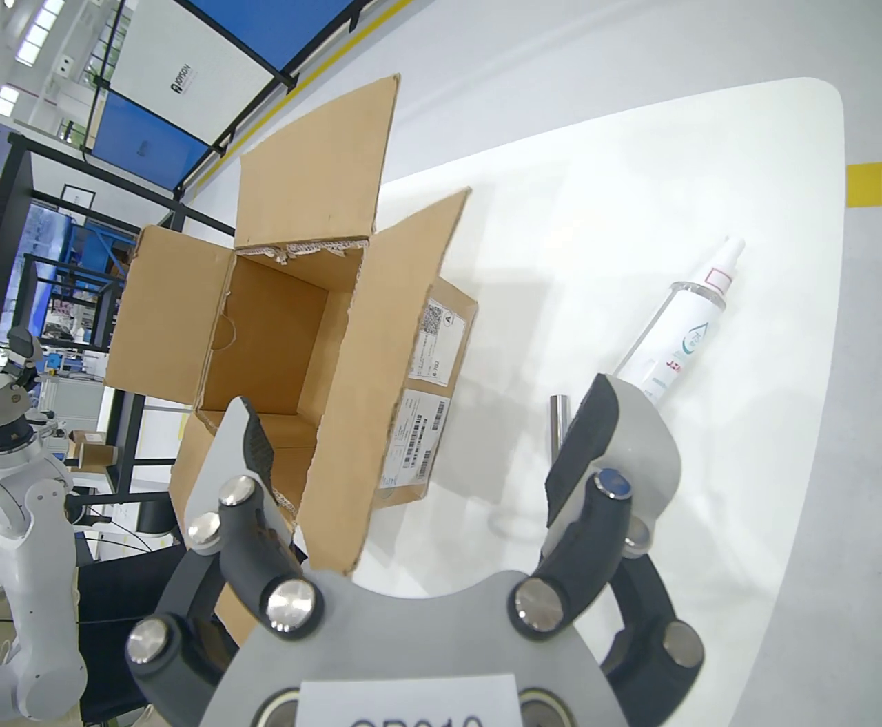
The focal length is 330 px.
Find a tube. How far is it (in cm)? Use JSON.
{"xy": [679, 332], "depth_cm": 21.8}
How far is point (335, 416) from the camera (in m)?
0.238
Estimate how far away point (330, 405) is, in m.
0.246
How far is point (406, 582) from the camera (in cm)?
38.4
